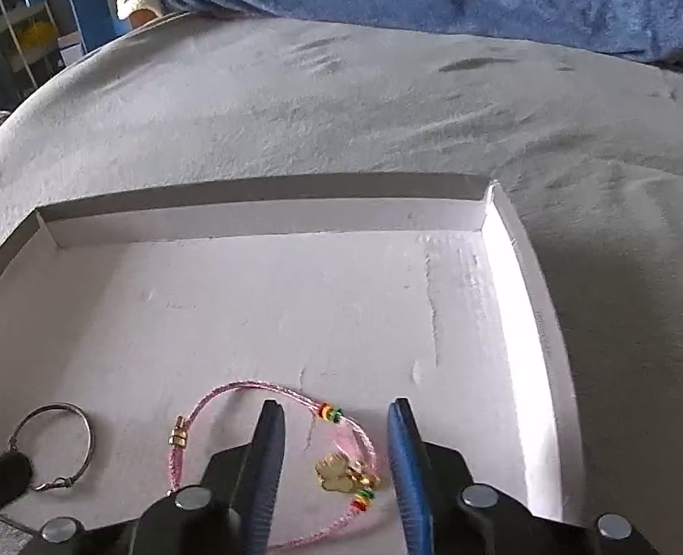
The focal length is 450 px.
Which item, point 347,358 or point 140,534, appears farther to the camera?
point 347,358

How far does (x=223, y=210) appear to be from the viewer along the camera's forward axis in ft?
0.80

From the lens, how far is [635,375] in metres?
0.17

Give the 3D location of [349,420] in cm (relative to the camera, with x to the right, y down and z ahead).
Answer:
(0.3, 5.5, 16.5)

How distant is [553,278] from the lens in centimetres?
21.7

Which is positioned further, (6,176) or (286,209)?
(6,176)

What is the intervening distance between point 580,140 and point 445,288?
0.24 meters

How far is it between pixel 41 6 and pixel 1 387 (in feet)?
7.42

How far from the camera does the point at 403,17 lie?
718 millimetres

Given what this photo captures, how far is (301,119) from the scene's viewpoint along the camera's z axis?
382 millimetres

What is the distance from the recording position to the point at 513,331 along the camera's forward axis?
0.18 metres

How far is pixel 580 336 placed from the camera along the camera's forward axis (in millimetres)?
188

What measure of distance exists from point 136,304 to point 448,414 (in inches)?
6.65

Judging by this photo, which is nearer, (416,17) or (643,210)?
(643,210)

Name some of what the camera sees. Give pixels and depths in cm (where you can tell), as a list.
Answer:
- shallow white box lid [265,209]: 24.2 cm
- pink cord bracelet [222,404]
- thin silver bangle [88,456]

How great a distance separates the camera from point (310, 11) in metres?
0.76

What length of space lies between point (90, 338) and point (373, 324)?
5.84 inches

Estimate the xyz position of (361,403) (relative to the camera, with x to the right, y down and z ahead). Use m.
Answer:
(0.008, 0.050, 0.171)
